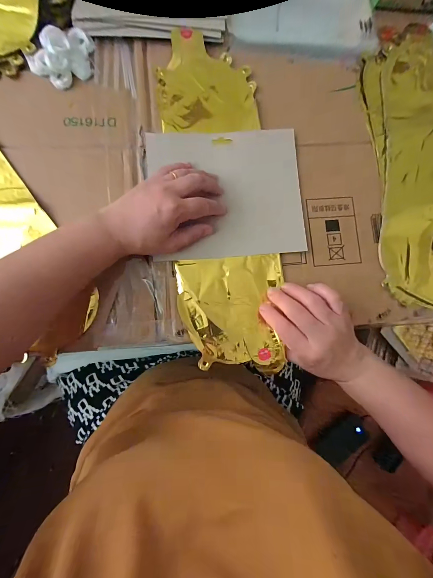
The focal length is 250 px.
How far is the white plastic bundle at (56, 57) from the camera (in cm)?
31.2
